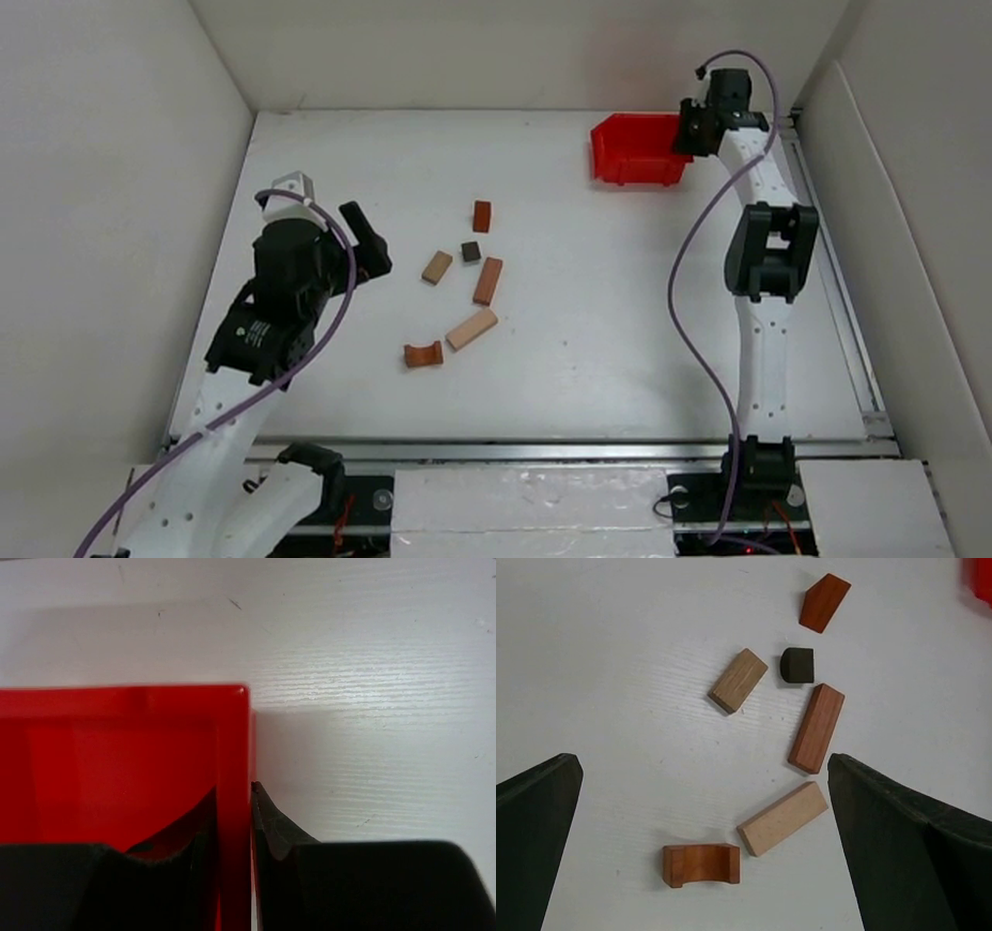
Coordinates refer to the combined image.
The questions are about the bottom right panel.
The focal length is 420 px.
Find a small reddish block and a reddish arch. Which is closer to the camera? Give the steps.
Small reddish block: at (825, 602), depth ≈ 43.4 cm
Reddish arch: at (700, 865), depth ≈ 35.5 cm
Depths: 35.5 < 43.4
Answer: reddish arch
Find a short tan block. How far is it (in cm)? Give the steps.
Pixel: (739, 680)
Endpoints: (723, 670), (752, 691)
Apparent size = √((752 − 723)² + (691 − 670)²) = 36 px
True size ≈ 3.4 cm
Depth = focal length × true size ÷ apparent size = 420 × 3.4 ÷ 36 = 39.7 cm
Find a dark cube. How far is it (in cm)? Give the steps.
Pixel: (797, 663)
Endpoints: (797, 647), (797, 682)
Apparent size = 682 − 647 = 35 px
True size ≈ 3.5 cm
Depth = focal length × true size ÷ apparent size = 420 × 3.5 ÷ 35 = 42.0 cm
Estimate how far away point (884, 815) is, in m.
0.100
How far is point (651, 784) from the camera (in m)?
0.365
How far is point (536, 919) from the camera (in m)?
0.117
